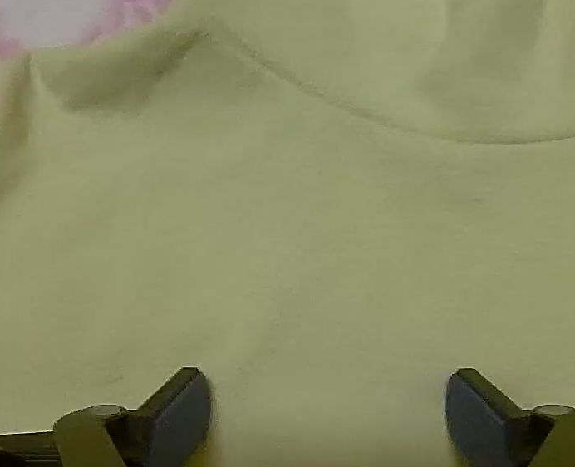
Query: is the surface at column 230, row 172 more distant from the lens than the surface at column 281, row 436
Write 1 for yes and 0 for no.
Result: 1
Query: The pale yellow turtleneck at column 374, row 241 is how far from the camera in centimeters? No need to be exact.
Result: about 16 cm
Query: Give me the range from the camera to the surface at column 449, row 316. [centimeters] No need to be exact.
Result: about 15 cm
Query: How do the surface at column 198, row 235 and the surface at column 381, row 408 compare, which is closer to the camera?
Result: the surface at column 381, row 408
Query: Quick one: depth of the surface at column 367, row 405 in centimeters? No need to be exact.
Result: about 14 cm
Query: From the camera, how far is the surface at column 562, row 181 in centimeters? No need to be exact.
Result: about 15 cm
